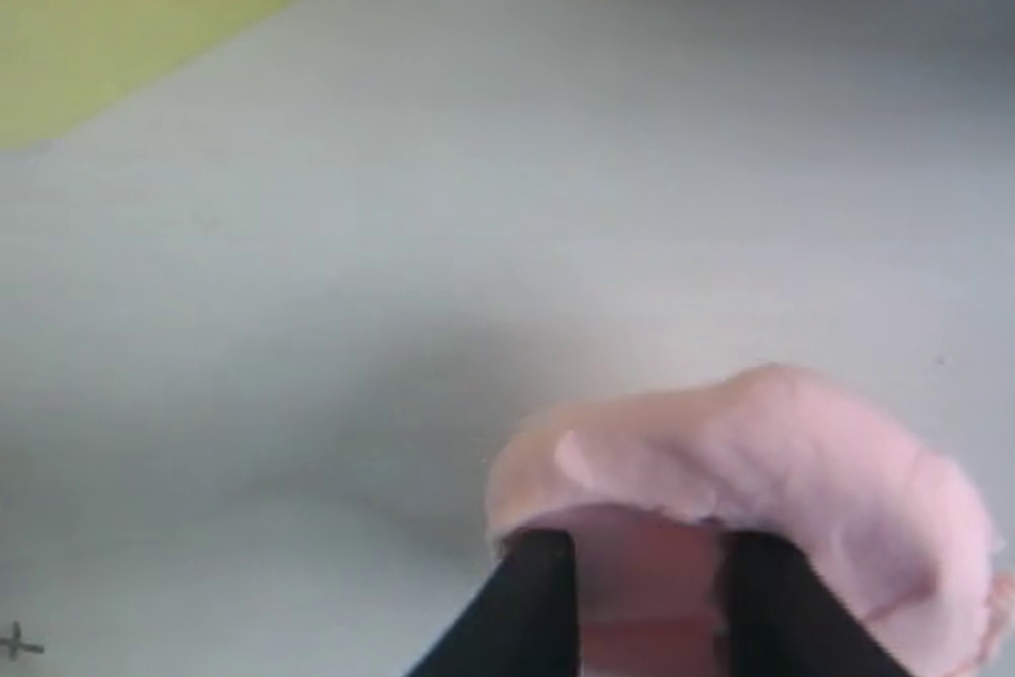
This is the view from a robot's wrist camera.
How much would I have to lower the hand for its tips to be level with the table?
3.1 cm.

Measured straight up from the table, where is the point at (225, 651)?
0.0 cm.

